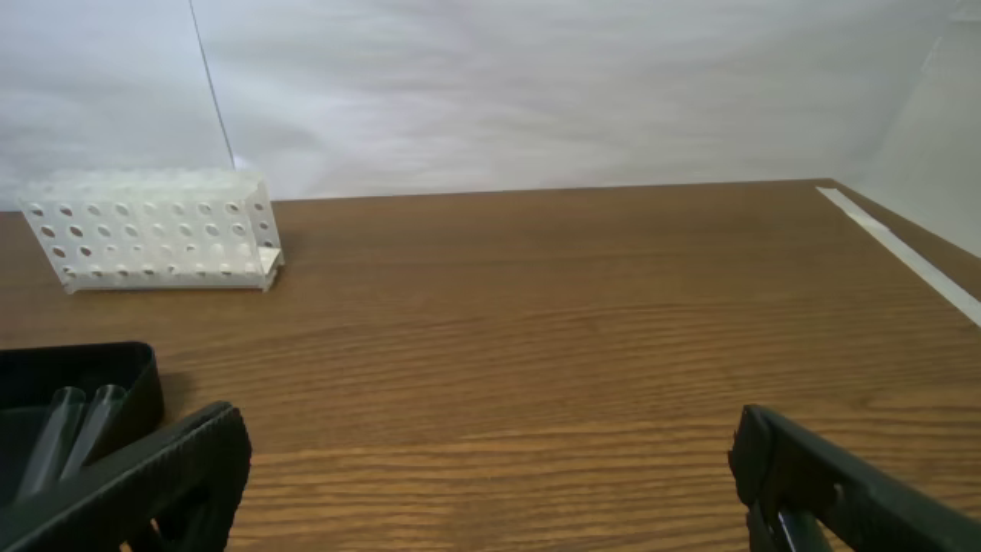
Input: What's the distance from my viewpoint to the white rack?
Output: Roughly 412 mm.
Input: I'm about to grab the white rack. How wide is it?
Output: Roughly 102 mm.
